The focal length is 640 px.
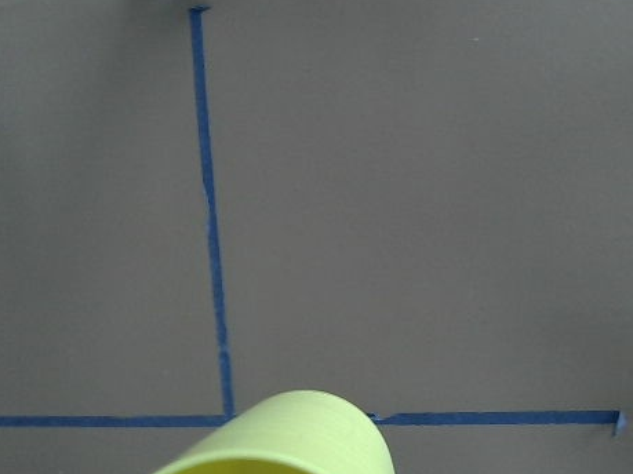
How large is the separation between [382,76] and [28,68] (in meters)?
0.312

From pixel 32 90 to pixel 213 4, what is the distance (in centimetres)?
18.0

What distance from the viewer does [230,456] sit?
0.166 meters

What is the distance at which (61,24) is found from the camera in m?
0.558

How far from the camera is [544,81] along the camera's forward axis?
1.504 feet

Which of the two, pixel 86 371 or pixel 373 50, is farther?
pixel 86 371

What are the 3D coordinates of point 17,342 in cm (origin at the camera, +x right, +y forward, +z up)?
(-26.7, 58.3, -9.5)

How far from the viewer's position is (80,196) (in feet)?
1.843

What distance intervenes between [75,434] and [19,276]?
0.149 metres

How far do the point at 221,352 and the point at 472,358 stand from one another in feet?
0.670

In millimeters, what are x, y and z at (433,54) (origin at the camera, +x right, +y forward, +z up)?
(88, 479, 138)

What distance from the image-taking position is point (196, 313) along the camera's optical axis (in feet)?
1.762

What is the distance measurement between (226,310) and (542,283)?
0.251 metres

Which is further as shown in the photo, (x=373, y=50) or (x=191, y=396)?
(x=191, y=396)

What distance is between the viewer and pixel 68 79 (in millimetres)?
560

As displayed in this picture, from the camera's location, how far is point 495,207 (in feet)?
1.543

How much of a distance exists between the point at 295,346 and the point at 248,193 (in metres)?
0.130

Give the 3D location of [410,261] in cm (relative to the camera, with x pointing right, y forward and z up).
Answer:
(7.2, 48.9, -1.9)

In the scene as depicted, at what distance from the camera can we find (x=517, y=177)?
0.465 meters

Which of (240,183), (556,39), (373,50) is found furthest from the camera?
(240,183)

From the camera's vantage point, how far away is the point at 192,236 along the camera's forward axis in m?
0.536

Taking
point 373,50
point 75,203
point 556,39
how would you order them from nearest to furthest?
1. point 556,39
2. point 373,50
3. point 75,203

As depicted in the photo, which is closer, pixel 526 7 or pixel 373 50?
pixel 526 7
